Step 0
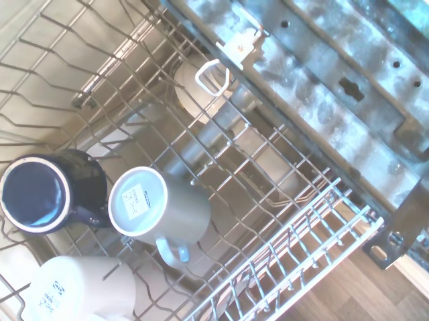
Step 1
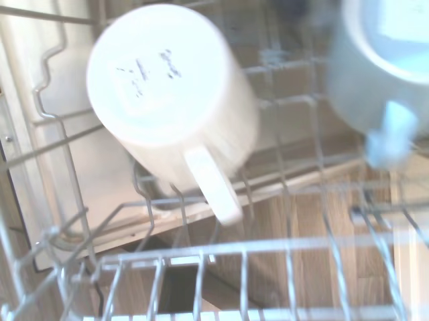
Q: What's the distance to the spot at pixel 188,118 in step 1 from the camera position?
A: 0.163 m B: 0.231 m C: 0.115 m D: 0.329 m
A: B
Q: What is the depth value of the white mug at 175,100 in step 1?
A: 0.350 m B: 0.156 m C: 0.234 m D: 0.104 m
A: C
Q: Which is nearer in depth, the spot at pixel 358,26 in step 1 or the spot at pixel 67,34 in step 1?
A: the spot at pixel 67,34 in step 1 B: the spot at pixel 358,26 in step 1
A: B
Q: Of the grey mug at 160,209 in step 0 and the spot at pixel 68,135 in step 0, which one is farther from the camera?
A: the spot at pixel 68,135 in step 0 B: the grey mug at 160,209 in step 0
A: A
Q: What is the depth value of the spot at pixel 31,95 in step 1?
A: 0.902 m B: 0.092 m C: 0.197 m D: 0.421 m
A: D
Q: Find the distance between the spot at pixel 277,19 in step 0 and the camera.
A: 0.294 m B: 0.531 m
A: A
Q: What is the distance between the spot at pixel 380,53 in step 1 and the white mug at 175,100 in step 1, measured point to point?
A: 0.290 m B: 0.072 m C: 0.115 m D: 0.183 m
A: C
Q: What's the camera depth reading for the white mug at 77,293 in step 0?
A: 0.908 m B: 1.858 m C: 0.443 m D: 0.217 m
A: C
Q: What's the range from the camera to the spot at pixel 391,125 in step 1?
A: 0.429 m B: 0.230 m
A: B
